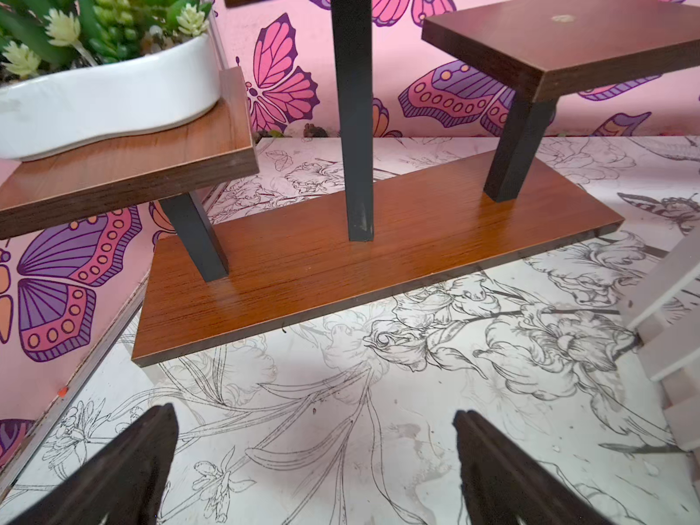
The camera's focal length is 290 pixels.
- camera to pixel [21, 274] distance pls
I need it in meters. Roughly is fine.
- 0.25 m
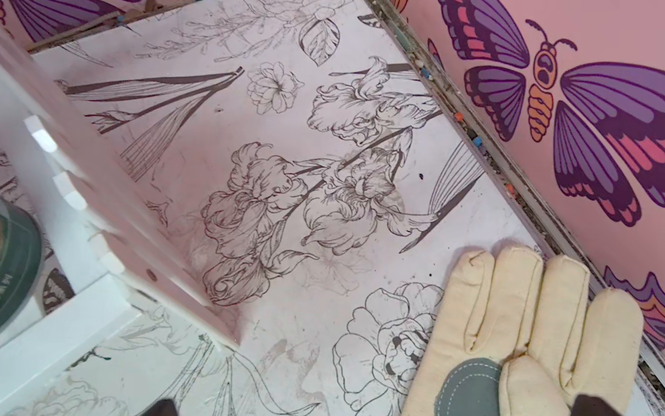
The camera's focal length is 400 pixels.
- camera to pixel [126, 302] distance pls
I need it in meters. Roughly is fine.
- 0.19 m
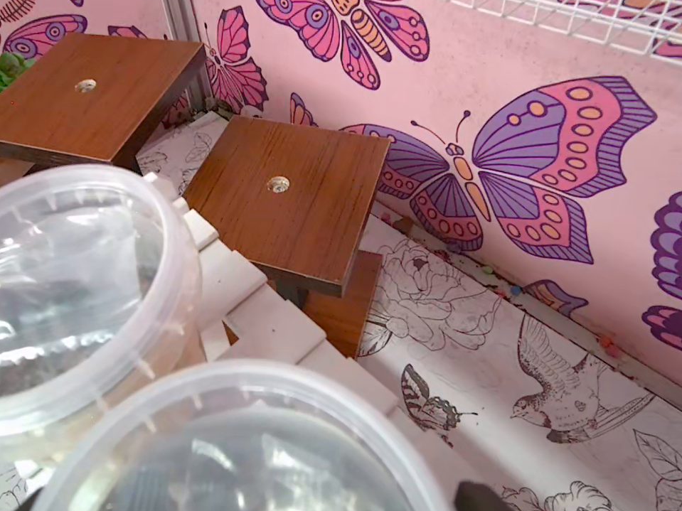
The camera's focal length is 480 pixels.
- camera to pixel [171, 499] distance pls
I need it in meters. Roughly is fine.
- 0.07 m
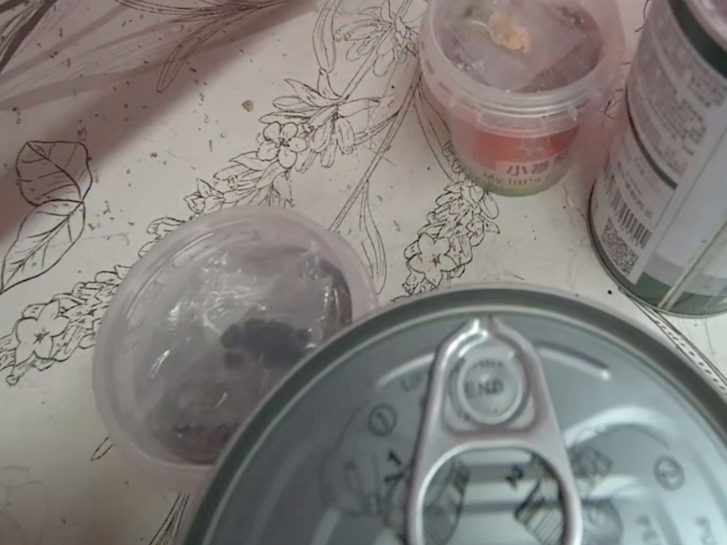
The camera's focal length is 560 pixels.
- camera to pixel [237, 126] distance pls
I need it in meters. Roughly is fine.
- 0.26 m
